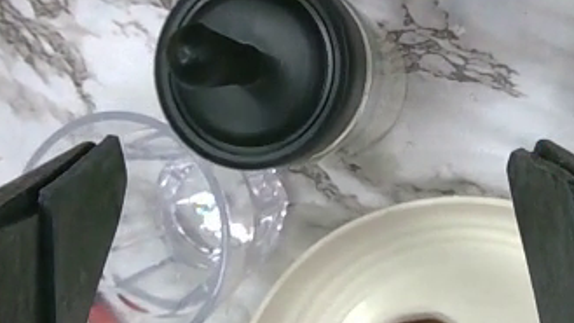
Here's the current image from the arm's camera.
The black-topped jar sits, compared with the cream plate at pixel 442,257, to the left in the photo.
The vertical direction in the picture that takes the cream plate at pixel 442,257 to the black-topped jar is up.
